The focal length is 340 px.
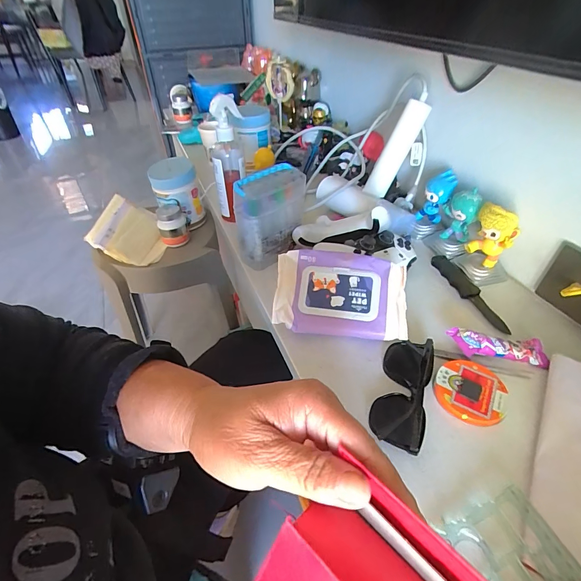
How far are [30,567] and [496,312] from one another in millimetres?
524

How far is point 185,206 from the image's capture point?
0.725 metres

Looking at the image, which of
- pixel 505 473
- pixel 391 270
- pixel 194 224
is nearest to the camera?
pixel 505 473

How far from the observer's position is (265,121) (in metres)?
0.749

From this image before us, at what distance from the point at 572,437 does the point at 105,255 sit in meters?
0.762

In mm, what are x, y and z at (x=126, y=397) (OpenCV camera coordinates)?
(-115, 75, 237)

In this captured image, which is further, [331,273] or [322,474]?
[331,273]

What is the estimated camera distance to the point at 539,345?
415mm

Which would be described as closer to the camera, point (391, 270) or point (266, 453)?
point (266, 453)

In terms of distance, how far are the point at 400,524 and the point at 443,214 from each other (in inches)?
21.05

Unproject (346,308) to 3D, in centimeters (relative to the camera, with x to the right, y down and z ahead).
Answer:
(6.8, 2.2, 40.6)

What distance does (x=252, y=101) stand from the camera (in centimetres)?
91.9

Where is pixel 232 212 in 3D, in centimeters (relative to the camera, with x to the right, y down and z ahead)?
(-11.1, -14.8, 64.6)

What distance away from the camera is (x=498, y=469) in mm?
321

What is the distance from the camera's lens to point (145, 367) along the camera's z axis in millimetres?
251

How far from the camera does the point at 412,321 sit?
462 mm

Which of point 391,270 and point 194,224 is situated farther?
point 194,224

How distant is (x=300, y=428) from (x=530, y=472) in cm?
28.0

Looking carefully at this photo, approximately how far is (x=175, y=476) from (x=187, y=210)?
1.886 ft

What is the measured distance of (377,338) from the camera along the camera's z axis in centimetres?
41.8

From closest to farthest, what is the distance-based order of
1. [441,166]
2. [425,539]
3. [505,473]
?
[425,539]
[505,473]
[441,166]

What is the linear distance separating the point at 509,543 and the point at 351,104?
892 mm

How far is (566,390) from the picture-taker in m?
0.368
